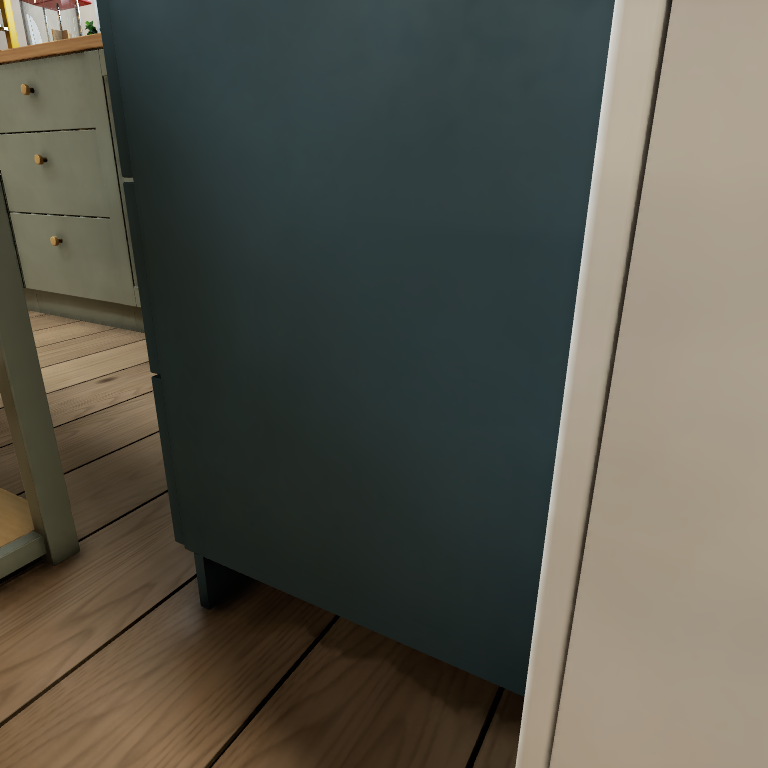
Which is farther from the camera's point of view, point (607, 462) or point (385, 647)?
point (385, 647)

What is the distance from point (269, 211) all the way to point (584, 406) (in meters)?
0.33

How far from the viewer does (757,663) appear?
22.4 centimetres

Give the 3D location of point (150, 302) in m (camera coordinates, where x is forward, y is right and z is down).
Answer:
(0.566, -0.239, -0.083)

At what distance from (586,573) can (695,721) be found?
7.9cm

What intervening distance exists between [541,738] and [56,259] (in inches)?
85.79

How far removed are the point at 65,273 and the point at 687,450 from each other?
2190 mm

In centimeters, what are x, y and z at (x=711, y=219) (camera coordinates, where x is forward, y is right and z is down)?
(18.6, 11.0, -5.5)

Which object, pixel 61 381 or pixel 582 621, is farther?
pixel 61 381

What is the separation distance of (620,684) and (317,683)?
41.6 centimetres

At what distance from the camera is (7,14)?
2.12 metres

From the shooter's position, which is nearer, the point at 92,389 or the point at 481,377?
the point at 481,377

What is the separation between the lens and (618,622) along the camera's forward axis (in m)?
0.25

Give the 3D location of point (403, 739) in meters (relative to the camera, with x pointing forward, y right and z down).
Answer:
(0.529, 0.019, 0.340)

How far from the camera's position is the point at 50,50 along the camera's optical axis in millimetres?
1651

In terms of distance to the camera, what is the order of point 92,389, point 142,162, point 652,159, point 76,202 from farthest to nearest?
point 76,202 > point 92,389 > point 142,162 > point 652,159

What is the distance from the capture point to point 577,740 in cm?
28.0

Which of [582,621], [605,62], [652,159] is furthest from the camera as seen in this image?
[605,62]

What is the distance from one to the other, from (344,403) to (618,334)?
29.7cm

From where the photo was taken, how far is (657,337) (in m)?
0.20

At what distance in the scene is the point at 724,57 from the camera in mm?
172

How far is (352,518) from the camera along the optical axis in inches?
20.39

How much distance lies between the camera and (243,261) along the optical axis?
1.603ft
